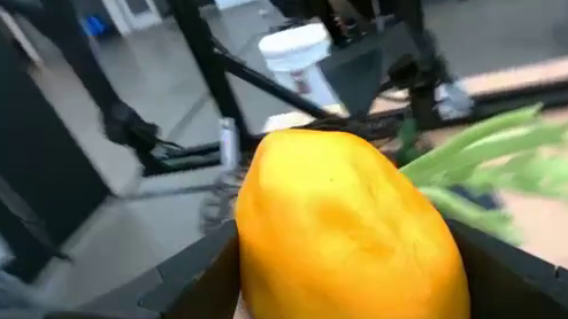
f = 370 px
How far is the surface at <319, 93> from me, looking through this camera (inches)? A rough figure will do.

Around 97 inches.

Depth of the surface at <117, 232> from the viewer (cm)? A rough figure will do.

Around 233 centimetres.

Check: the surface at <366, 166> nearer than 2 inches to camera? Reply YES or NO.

NO.

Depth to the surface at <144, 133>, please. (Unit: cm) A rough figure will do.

Around 80 centimetres.

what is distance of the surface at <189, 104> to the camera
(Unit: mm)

Around 3592 millimetres.

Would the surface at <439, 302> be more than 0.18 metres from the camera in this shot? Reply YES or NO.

NO.

